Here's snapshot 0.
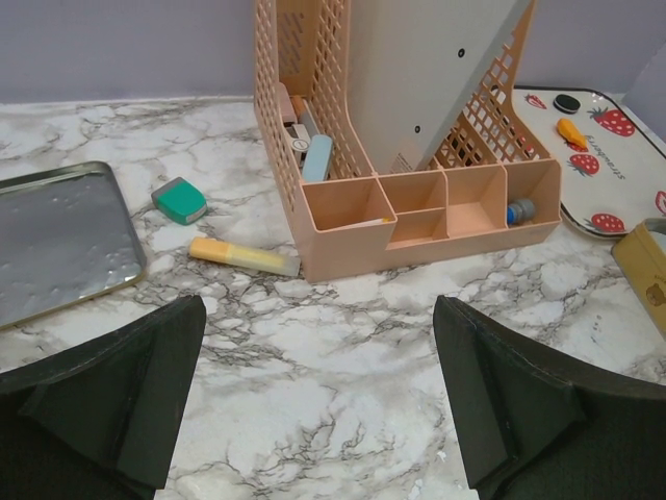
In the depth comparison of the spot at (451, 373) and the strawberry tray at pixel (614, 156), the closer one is the spot at (451, 373).
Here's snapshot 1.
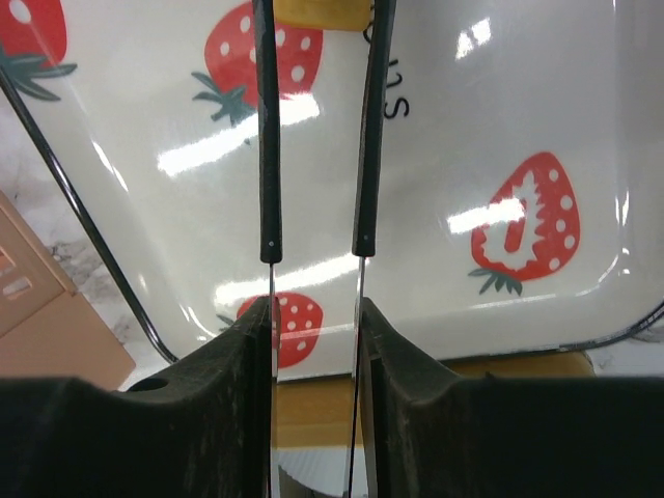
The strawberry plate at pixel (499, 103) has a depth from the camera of 16.0 cm.
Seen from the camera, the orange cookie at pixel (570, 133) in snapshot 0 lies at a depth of 67.5 cm.
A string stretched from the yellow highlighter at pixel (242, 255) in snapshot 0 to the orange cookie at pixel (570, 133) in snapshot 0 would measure 58.3 cm.
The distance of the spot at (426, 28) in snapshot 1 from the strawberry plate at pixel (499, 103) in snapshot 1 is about 4.0 cm.
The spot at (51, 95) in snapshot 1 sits 18.5 cm from the camera.
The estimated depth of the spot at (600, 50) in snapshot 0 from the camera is 73.1 cm.
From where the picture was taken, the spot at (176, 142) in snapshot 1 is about 19.0 cm away.
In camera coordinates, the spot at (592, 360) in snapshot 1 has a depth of 21.2 cm.
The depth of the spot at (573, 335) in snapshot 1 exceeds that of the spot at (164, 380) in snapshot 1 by 11.3 cm.
